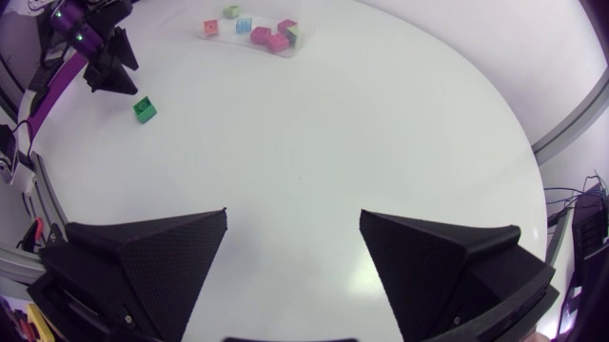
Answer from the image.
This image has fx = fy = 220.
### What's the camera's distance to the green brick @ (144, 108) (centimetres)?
Maybe 28.2 cm.

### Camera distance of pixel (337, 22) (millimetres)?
That's 442 mm.

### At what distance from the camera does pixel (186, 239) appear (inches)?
Maybe 2.6 in.

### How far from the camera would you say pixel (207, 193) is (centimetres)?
Around 24.9 cm.

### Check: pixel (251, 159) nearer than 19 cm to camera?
no

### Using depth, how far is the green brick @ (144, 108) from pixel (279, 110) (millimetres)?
That's roughly 224 mm.

